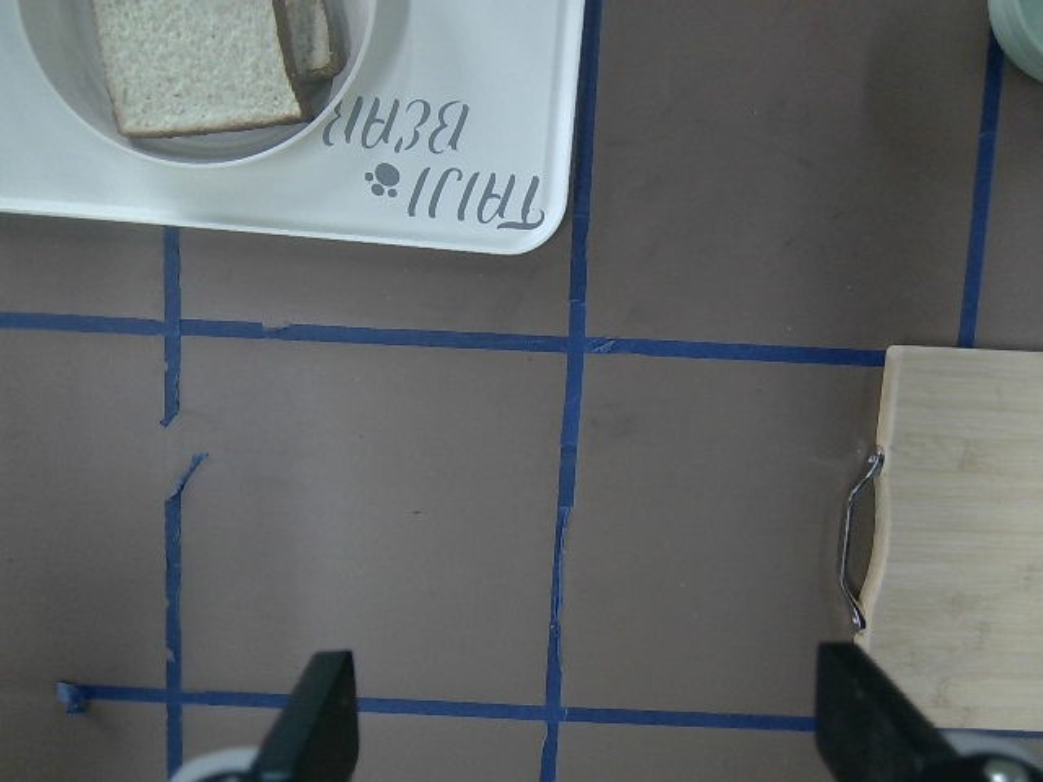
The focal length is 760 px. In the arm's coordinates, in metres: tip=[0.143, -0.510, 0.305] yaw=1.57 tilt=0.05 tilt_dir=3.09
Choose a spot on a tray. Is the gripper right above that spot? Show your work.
Tray: at (444, 150)
Spot straight below the gripper: (544, 456)
Error right in the image ≈ -0.055 m
Error up in the image ≈ 0.183 m
Image right, in the arm's axes = (cos(yaw), sin(yaw)) = (cos(1.57), sin(1.57)) = (0.001, 1.000)
Image up, in the arm's axes = (-sin(yaw), cos(yaw)) = (-1.000, 0.001)
Move = error right × image right + error up × image up = -0.055 × (0.001, 1.000) + 0.183 × (-1.000, 0.001) = (-0.183, -0.055) m
Goal = tip + move = (0.143, -0.510) + (-0.183, -0.055) = (-0.040, -0.565) m
Distance to move = √((-0.183)² + (-0.055)²) = 0.191 m
Lined up (within 0.02 m)? 0.191 ≥ 0.02, so no
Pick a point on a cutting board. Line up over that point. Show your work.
Cutting board: at (954, 582)
Spot straight below the gripper: (544, 456)
Error right in the image ≈ 0.248 m
Error up in the image ≈ -0.081 m
Image right, in the arm's axes = (cos(yaw), sin(yaw)) = (cos(1.57), sin(1.57)) = (0.001, 1.000)
Image up, in the arm's axes = (-sin(yaw), cos(yaw)) = (-1.000, 0.001)
Move = error right × image right + error up × image up = 0.248 × (0.001, 1.000) + (-0.081) × (-1.000, 0.001) = (0.081, 0.248) m
Goal = tip + move = (0.143, -0.510) + (0.081, 0.248) = (0.224, -0.262) m
Distance to move = √(0.081² + 0.248²) = 0.261 m
Already lined up (within 0.02 m)? 0.261 ≥ 0.02, so no
